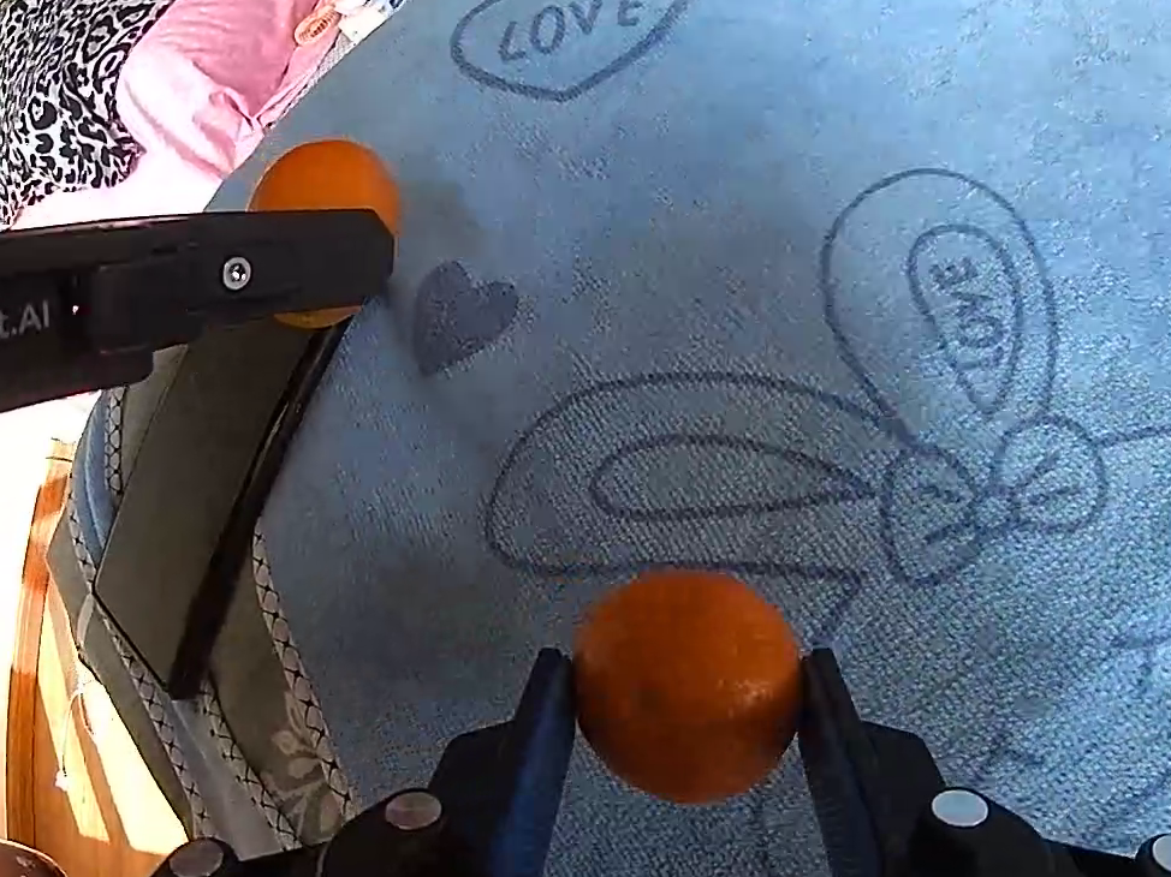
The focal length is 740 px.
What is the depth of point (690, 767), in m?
0.102
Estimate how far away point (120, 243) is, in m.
0.061
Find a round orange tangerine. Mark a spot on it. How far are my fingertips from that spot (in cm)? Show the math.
Where the fingertips would meet: at (685, 691), depth ≈ 12.9 cm
Round orange tangerine: at (684, 662), depth ≈ 10.2 cm
Ahead = object depth - fingertip depth = 10.2 - 12.9 = -2.7 cm
Right of the fingertips ≈ 0.0 cm
Down from the fingertips ≈ -1.2 cm
Total distance = √(ahead² + right² + down²) = √((-2.7)² + 0.0² + (-1.2)²) = 3.0 cm
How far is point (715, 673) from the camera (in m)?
0.102
